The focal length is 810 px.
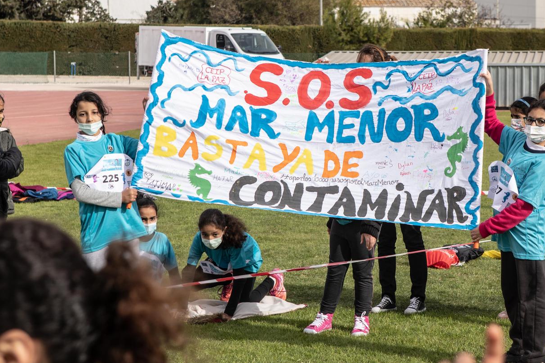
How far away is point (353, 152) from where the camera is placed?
21.2ft

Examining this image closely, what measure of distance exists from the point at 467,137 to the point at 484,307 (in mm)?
1854

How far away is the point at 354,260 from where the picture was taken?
6.22 m

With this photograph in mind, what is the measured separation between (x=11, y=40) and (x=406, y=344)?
46.3 m

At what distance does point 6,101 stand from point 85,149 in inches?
1006

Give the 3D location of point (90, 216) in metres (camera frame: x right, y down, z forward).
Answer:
(-1.25, 0.24, 5.73)

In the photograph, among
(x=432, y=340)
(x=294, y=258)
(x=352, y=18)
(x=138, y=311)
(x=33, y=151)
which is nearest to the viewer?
(x=138, y=311)

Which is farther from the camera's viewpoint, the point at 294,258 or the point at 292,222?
the point at 292,222

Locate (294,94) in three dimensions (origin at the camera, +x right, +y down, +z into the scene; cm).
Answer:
(18, -72, 670)

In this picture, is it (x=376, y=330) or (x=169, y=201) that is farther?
(x=169, y=201)

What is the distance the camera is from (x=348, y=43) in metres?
41.3

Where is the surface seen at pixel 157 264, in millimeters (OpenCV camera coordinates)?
(-870, 634, 6309)

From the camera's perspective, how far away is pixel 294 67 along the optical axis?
6.77 meters

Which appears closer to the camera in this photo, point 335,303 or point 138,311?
point 138,311

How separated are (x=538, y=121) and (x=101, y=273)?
413 cm

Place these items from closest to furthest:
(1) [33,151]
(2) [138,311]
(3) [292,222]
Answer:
(2) [138,311] → (3) [292,222] → (1) [33,151]

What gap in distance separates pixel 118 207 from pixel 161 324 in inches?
158

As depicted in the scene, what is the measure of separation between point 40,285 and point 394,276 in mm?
5738

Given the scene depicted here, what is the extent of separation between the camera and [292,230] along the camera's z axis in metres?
10.4

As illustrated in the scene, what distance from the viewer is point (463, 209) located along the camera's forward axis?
19.7 ft

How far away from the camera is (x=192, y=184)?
661 centimetres

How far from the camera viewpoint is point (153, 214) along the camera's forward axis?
6864 millimetres

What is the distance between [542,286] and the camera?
5292 mm
